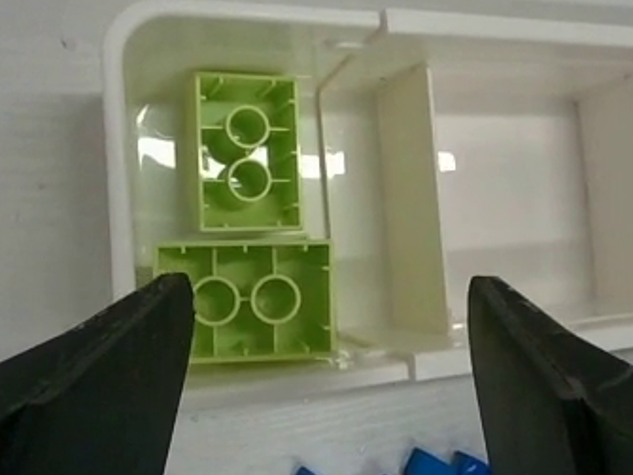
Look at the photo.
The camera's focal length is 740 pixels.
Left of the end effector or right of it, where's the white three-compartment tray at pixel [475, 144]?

Right.

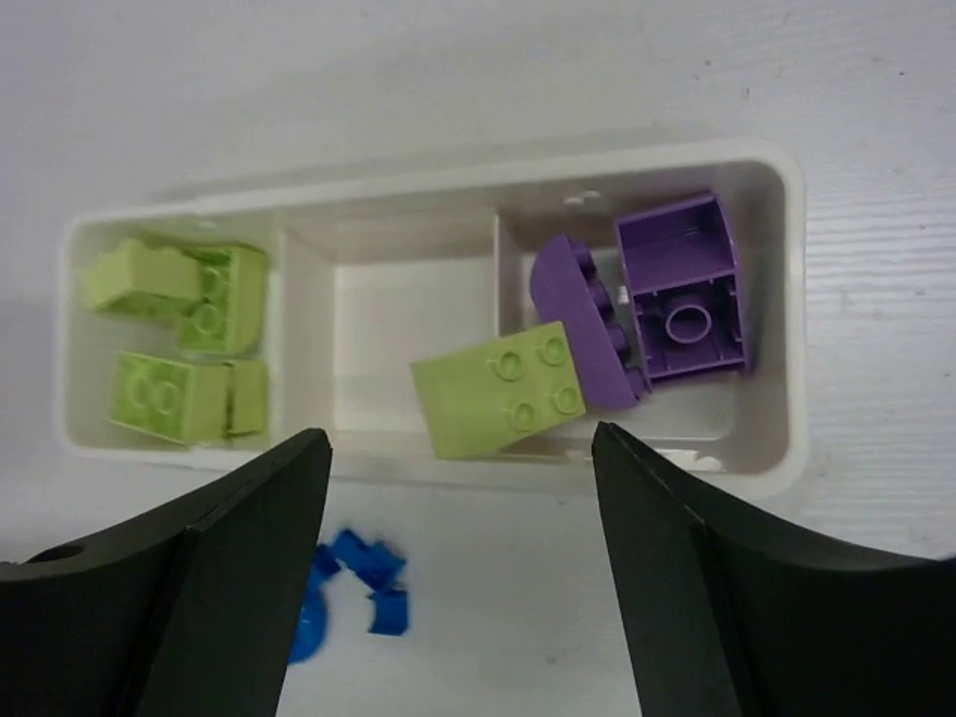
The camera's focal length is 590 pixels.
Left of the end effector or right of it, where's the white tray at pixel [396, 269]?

Left.

